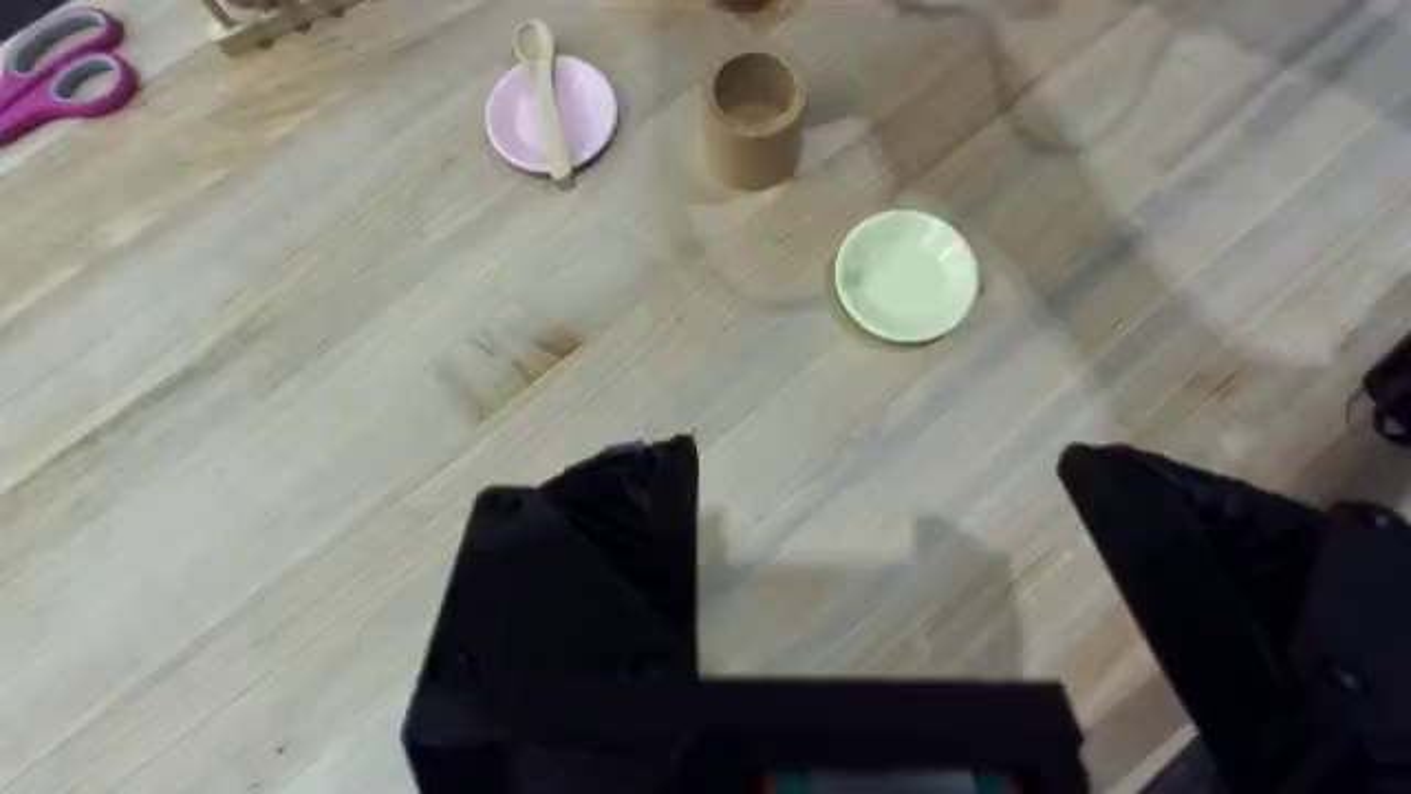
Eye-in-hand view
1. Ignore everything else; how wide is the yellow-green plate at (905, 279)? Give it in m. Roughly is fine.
0.08 metres
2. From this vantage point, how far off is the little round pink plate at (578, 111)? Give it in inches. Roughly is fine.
19 inches
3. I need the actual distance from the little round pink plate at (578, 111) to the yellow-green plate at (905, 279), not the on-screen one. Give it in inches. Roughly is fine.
9 inches
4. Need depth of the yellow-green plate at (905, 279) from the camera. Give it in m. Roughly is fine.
0.46 metres
